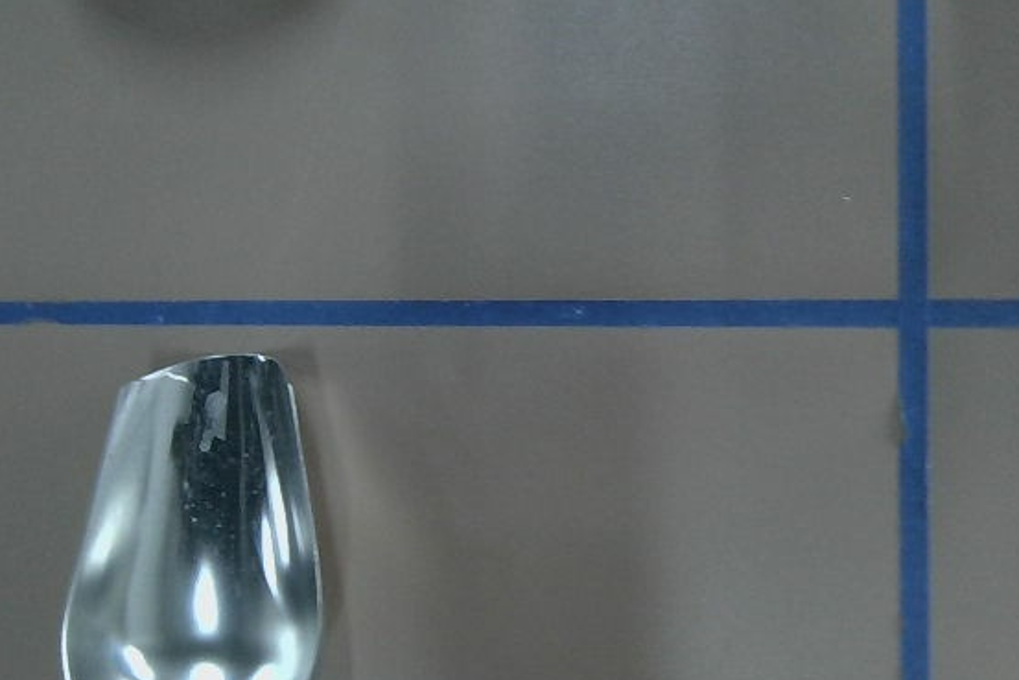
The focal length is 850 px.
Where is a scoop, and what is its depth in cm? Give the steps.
Position in the image: (192, 616)
Opposite edges: (74, 574), (317, 574)
Apparent span = 317 − 74 = 243 px
Physical span ≈ 9.0 cm
Depth = focal length × physical span / apparent span = 850 × 9.0 / 243 = 31.5 cm
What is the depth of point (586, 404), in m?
0.316
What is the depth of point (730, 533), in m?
0.308
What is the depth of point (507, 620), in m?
0.319
